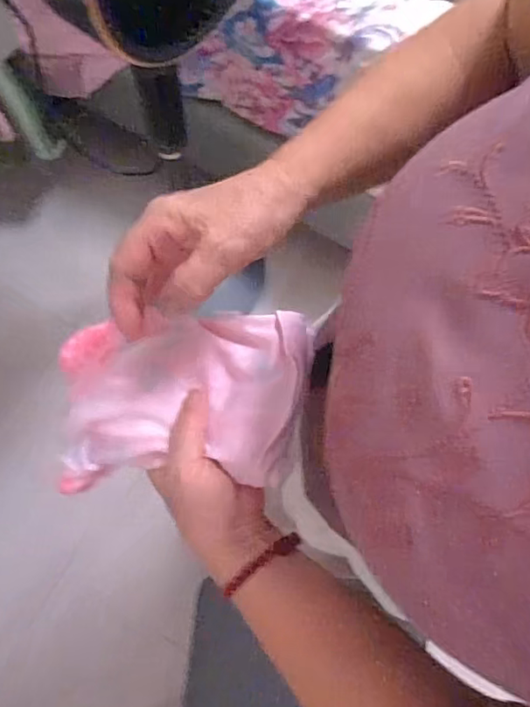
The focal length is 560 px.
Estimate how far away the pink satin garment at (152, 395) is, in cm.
38.7
